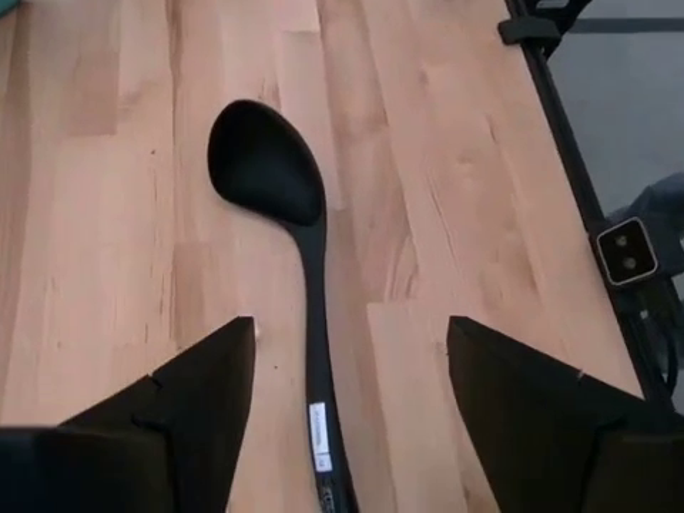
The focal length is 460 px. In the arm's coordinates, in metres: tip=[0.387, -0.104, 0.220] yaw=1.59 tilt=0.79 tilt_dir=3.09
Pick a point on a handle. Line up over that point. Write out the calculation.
Handle: pixel (328, 448)
Spot straight below the gripper: (305, 426)
Error right in the picture ≈ 0.014 m
Error up in the picture ≈ -0.013 m
Picture right, in the arm's axes = (cos(yaw), sin(yaw)) = (cos(1.59), sin(1.59)) = (-0.019, 1.000)
Picture up, in the arm's axes = (-sin(yaw), cos(yaw)) = (-1.000, -0.019)
Move = error right · picture right + error up · picture up = 0.014 · (-0.019, 1.000) + (-0.013) · (-1.000, -0.019) = (0.013, 0.014) m
Target = tip + move = (0.387, -0.104) + (0.013, 0.014) = (0.400, -0.090) m
Length of the move = √(0.013² + 0.014²) = 0.019 m
Lined up already (within 0.02 m)? 0.019 < 0.02, so yes
